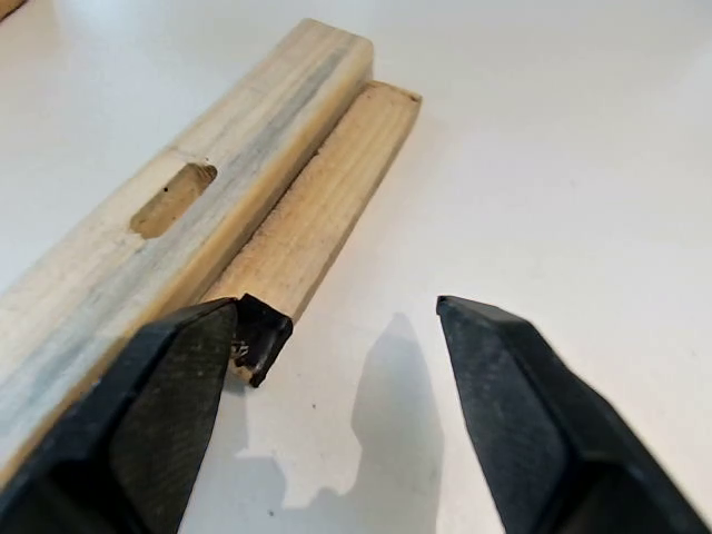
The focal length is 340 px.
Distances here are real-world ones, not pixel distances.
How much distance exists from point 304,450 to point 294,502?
0.045 ft

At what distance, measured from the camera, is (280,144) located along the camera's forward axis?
0.123m

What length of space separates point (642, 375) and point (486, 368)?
0.313 feet

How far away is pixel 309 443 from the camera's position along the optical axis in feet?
0.345

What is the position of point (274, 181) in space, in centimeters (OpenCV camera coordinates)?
(-2.7, -3.7, 12.0)

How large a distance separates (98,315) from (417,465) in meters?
0.101

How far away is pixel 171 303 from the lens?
9.7 cm

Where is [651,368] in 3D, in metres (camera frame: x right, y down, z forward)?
(0.111, 0.031, 0.125)

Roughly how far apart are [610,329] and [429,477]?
90 millimetres

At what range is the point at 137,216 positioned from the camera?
106 millimetres

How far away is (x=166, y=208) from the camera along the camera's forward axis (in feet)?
0.366

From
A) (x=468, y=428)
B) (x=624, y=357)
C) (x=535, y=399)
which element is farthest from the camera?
(x=624, y=357)

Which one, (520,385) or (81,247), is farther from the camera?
(81,247)

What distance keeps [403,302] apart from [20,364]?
0.369 ft

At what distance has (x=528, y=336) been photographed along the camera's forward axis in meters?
0.067

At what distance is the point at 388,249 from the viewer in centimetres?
14.0

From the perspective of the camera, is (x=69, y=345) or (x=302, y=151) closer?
(x=69, y=345)

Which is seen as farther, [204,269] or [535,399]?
[204,269]

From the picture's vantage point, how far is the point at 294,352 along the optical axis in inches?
4.65

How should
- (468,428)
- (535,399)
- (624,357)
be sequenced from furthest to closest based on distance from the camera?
(624,357)
(468,428)
(535,399)

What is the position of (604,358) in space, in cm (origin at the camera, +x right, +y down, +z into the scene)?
(9.4, 2.7, 12.5)

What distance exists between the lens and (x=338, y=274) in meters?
0.134
